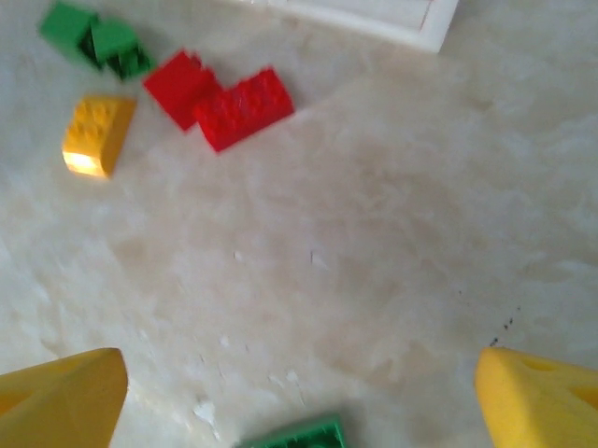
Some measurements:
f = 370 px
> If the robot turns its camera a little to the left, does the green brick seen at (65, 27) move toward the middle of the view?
yes
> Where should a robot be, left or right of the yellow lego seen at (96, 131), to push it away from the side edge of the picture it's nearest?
left
